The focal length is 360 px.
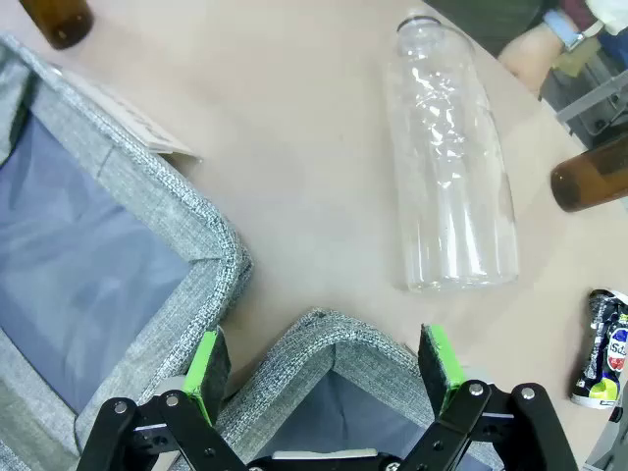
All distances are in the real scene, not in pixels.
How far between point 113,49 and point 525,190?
16.51 inches

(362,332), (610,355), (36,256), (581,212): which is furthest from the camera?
(581,212)

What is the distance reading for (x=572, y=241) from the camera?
30.4 centimetres

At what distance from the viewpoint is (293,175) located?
27.1 cm

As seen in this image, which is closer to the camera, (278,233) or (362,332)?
(362,332)

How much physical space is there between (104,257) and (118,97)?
0.141m

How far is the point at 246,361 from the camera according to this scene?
24.7 cm

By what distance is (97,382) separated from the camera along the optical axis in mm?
210

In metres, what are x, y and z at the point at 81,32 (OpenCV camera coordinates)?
(-0.231, -0.208, 0.253)

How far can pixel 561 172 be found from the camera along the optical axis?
295mm

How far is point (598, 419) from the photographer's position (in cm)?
28.6

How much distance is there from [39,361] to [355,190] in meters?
0.288

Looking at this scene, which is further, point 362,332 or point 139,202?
point 139,202

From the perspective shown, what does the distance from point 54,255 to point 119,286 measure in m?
0.065

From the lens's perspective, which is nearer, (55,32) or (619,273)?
(55,32)

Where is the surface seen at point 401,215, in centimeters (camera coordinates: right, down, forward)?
(7.0, -2.2, 27.9)

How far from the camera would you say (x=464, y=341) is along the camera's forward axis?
27.3 centimetres

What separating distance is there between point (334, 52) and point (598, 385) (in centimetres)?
41.0

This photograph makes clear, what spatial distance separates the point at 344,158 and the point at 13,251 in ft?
0.951

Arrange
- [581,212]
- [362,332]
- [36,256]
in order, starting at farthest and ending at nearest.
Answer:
[581,212], [36,256], [362,332]

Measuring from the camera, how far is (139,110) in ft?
0.851

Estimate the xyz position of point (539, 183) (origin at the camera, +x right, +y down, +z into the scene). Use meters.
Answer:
(0.227, -0.060, 0.307)

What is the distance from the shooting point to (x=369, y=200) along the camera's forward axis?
0.276 metres
